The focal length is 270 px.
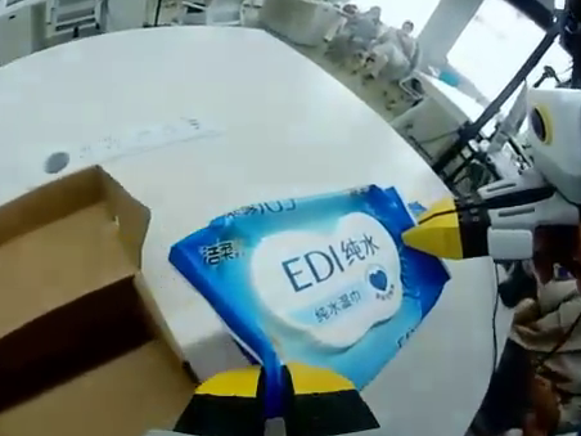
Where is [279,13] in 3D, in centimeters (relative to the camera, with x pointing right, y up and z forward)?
(-11.4, 308.5, 322.4)

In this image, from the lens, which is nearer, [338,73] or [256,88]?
[256,88]

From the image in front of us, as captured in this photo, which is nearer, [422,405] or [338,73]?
[422,405]

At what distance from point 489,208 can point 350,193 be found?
102mm

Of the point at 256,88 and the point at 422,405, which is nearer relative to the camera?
the point at 422,405

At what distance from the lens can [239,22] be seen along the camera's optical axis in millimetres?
1963

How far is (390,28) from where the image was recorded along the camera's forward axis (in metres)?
3.018

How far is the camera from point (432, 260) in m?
0.188

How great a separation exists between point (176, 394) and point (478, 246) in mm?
249

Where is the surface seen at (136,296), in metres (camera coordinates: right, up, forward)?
(-0.100, -0.049, 0.151)

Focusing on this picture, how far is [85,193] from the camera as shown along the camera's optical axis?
0.222 m

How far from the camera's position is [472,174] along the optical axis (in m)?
1.755

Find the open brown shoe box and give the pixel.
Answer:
[25,324]

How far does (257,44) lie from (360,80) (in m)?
3.170

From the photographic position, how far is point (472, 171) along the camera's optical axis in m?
1.756

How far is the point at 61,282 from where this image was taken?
0.417ft

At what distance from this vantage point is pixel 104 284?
130 mm

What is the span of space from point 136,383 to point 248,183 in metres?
0.263
